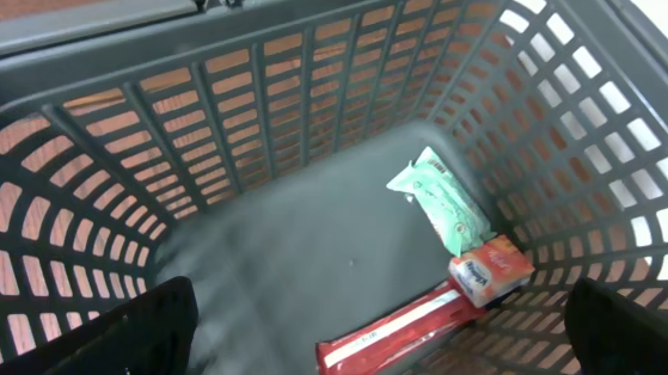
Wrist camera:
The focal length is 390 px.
In the camera image, with column numbers increasing rightward, does the green packet located at <426, 179> have a larger or smaller column number than the gripper?
A. larger
B. smaller

A

To put the grey basket located at <478, 50> dead centre, is aiming the camera a bit more to the right the correct fix?
A. no
B. yes

B

